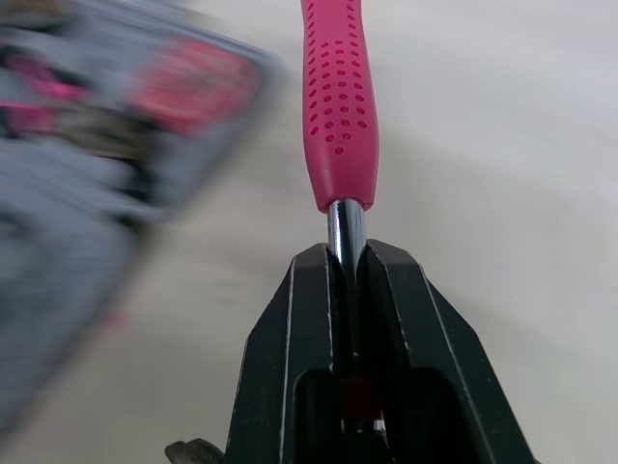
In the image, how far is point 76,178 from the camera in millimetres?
171

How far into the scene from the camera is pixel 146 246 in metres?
0.16

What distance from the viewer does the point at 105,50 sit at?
22.3cm

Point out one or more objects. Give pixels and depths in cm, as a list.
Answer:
- hammer (340, 106): 10.6 cm

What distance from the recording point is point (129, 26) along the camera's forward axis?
23.4 cm

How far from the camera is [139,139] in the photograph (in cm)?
18.5

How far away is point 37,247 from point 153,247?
0.149ft

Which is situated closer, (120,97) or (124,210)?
(124,210)

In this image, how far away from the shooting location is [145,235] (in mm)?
164

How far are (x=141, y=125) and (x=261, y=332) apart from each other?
6.45 inches

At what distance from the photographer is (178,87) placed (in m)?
0.20

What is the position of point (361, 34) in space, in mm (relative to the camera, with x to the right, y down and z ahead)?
(17, -64, 124)

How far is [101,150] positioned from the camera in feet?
0.59

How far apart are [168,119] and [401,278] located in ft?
0.54

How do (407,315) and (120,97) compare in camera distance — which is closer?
(407,315)

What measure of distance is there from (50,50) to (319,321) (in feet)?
0.80

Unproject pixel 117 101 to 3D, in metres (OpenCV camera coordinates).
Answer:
(-0.101, -0.068, 0.198)

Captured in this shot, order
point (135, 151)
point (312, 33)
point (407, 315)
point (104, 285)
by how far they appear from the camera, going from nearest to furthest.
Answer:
1. point (407, 315)
2. point (312, 33)
3. point (104, 285)
4. point (135, 151)
